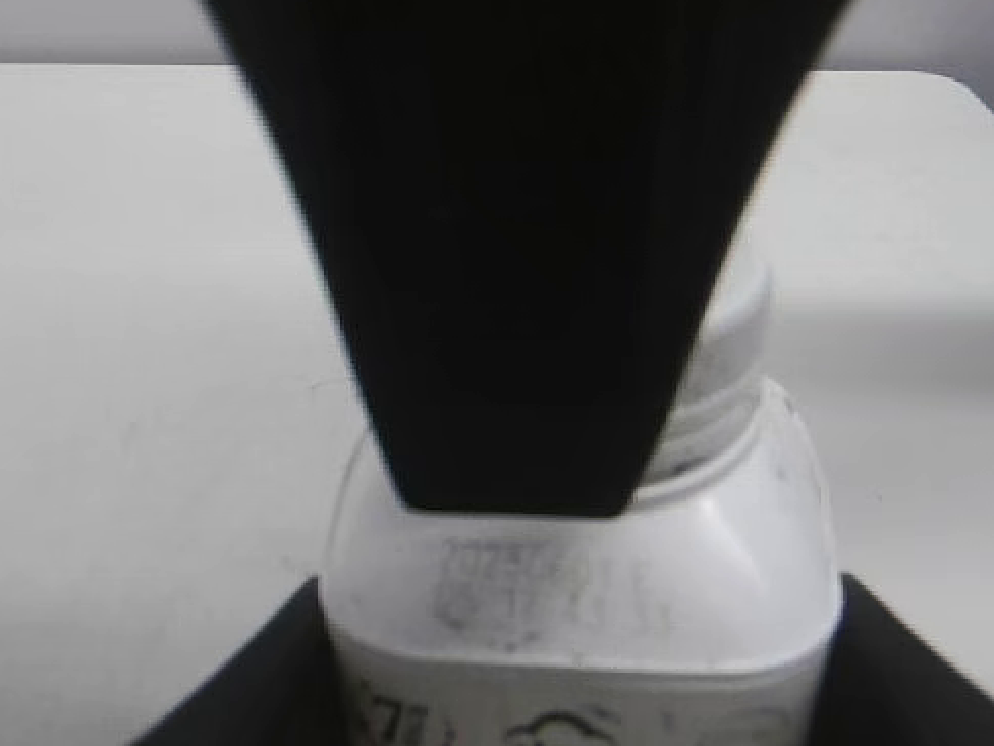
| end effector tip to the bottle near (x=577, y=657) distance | 1 inch |
